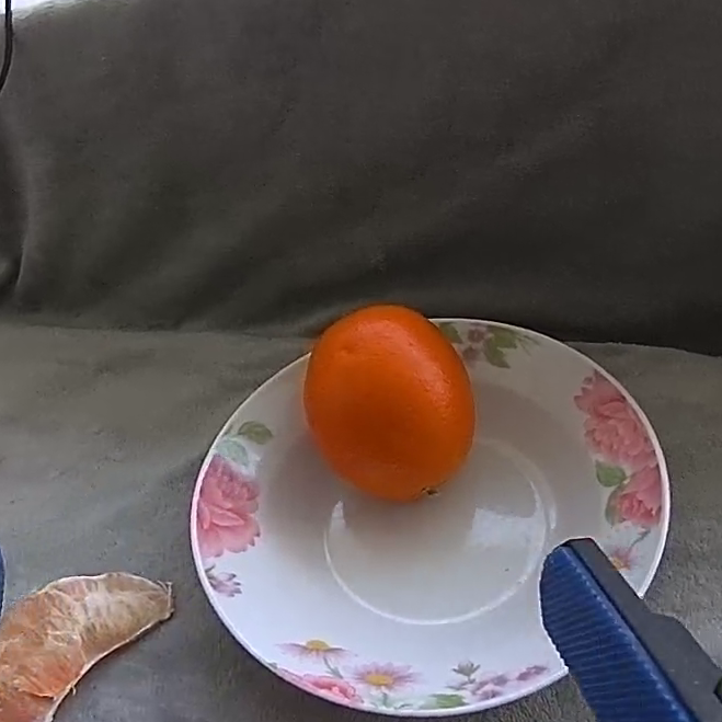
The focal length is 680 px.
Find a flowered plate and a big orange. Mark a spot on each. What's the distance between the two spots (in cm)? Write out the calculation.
Flowered plate: at (612, 415), depth ≈ 24.3 cm
Big orange: at (388, 401), depth ≈ 23.9 cm
Difference in the image plane ≈ 9.4 cm
Depth difference = 24.3 - 23.9 = 0.4 cm
Total distance = √(difference in the image plane² + depth difference²) = √(9.4² + 0.4²) = 9.4 cm
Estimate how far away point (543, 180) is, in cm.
28.4
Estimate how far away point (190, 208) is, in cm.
37.1
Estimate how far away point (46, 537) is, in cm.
29.8
